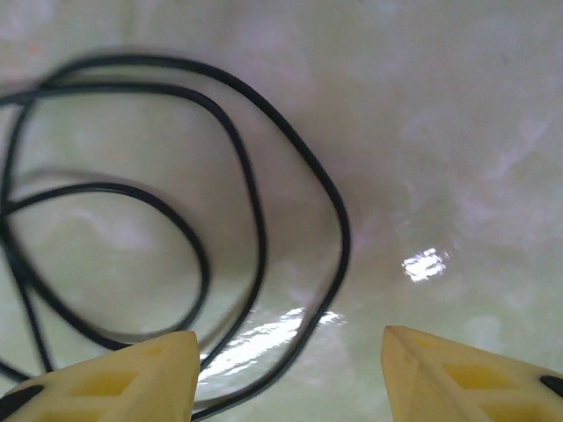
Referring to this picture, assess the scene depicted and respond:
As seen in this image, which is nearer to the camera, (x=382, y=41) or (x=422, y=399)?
(x=422, y=399)

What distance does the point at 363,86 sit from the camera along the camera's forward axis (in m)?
0.101

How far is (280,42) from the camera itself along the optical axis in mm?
99

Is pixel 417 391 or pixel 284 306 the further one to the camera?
pixel 284 306

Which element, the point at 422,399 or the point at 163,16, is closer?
the point at 422,399

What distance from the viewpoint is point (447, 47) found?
97 millimetres

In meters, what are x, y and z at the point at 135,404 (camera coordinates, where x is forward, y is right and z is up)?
(0.059, -0.026, -0.034)

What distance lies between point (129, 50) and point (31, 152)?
0.153 feet

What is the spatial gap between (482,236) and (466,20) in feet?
0.210

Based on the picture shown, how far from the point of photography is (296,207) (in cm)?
10.9

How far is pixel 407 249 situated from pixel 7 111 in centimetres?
13.5

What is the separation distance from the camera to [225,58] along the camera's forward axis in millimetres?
101

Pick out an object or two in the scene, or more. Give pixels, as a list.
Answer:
- black cables [345, 232]

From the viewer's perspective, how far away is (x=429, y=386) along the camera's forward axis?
0.064 meters

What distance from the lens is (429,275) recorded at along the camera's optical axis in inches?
4.39

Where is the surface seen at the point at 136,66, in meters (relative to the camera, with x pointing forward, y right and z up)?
(0.102, -0.044, 0.044)

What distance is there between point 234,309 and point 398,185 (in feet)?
0.224

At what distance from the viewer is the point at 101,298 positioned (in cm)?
11.9
